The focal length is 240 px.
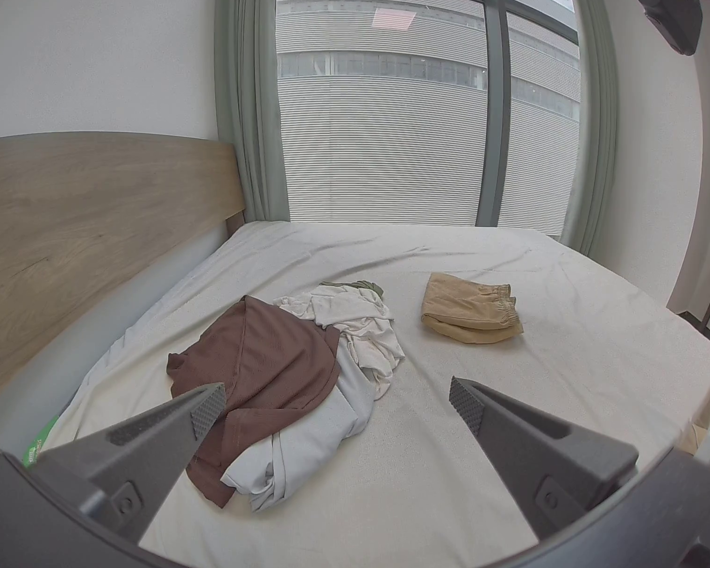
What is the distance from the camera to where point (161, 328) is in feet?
1.477

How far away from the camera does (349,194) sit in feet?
4.680

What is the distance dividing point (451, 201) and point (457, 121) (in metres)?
0.531

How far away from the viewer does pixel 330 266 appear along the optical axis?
2.715 feet

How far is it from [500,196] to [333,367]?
5.295 ft

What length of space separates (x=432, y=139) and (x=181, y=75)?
1392 millimetres

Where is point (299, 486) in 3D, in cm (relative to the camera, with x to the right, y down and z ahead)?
(-6.1, 24.8, 24.0)

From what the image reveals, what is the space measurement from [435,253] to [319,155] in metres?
0.902

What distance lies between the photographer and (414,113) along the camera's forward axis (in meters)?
1.251

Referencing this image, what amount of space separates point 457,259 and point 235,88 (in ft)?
4.581

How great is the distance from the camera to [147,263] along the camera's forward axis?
0.537m

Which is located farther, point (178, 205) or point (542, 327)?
point (178, 205)

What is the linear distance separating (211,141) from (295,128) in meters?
0.539

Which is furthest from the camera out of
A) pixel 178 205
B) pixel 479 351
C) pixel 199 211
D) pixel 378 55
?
pixel 378 55

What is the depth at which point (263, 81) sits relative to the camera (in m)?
0.936

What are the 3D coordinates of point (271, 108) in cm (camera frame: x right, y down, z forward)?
(-42.4, -91.9, 102.6)

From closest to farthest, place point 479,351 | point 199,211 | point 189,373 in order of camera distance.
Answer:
point 189,373, point 479,351, point 199,211

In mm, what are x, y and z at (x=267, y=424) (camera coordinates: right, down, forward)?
(-107, 181, 273)

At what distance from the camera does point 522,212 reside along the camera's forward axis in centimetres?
149.2

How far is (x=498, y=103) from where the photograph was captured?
3.851 ft

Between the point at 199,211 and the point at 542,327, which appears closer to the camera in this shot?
the point at 542,327

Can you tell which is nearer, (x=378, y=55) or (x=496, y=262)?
(x=496, y=262)

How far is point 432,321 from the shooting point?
0.536m
